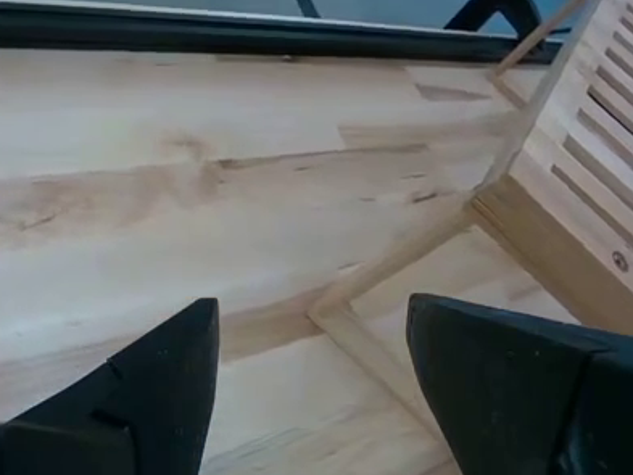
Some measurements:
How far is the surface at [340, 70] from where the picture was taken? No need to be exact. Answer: 48 cm
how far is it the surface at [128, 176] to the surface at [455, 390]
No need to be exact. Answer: 28 cm
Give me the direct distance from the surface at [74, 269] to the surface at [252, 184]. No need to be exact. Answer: 14 cm
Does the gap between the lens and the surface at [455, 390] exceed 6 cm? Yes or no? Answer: yes
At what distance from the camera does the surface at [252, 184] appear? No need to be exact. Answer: 37 cm
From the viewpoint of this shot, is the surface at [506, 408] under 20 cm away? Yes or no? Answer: yes
